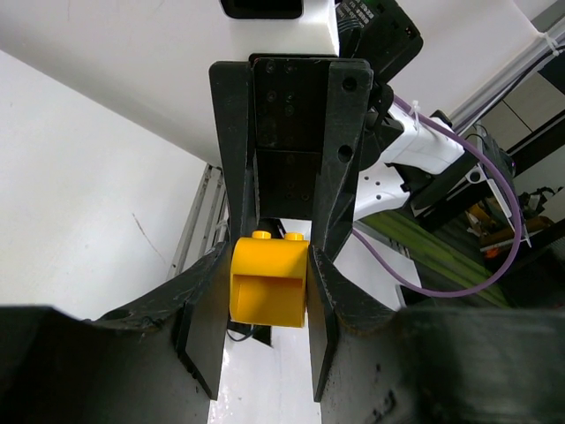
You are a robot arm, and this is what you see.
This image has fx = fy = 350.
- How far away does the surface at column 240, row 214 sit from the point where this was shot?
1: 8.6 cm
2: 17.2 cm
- 2
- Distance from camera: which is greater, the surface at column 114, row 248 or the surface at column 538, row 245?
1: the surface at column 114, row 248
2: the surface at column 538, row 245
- 2
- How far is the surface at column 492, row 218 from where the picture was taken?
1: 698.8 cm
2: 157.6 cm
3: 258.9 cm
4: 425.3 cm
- 4
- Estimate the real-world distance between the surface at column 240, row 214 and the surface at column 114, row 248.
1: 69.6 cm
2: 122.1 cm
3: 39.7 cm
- 3
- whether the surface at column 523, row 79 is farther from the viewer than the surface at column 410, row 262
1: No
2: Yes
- 1
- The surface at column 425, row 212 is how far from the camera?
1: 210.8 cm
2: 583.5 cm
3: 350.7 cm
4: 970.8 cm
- 3
